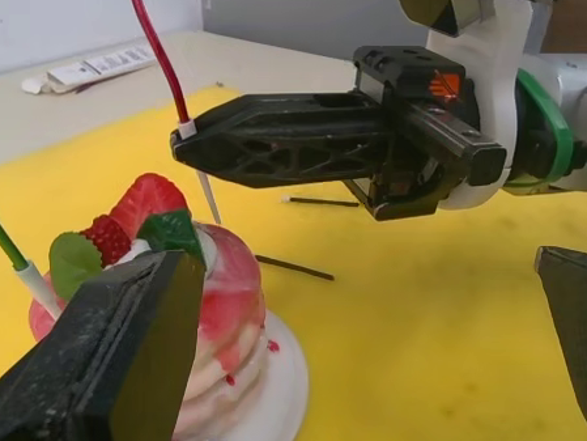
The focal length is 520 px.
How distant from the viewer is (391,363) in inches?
9.46

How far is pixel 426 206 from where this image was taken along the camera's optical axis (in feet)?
0.641

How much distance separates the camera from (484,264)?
0.995 feet

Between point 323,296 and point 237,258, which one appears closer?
point 237,258

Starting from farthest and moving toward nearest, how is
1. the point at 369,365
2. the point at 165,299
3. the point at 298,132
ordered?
1. the point at 369,365
2. the point at 298,132
3. the point at 165,299

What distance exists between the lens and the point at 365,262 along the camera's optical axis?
0.304 meters

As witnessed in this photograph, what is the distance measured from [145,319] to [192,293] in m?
0.027

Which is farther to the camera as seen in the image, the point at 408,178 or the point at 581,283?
the point at 408,178

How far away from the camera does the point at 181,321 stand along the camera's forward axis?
8.8cm

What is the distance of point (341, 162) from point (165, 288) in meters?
0.107

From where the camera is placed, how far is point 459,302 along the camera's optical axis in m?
0.274

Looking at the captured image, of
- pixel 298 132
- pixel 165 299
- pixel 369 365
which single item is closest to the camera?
pixel 165 299

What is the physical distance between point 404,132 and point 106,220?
10.3 centimetres

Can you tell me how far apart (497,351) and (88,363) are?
0.225m

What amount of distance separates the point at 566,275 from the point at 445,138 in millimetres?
68

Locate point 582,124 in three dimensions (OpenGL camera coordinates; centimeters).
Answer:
(11.6, 3.8, -20.0)

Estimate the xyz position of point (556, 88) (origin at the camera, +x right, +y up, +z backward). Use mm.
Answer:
(102, 51, -194)

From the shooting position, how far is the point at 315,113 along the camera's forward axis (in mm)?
170

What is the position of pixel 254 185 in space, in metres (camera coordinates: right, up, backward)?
(-0.014, 0.012, -0.178)

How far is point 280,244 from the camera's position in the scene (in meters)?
0.319

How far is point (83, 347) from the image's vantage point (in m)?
0.065

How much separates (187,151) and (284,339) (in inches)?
4.18

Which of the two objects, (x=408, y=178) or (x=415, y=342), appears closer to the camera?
(x=408, y=178)
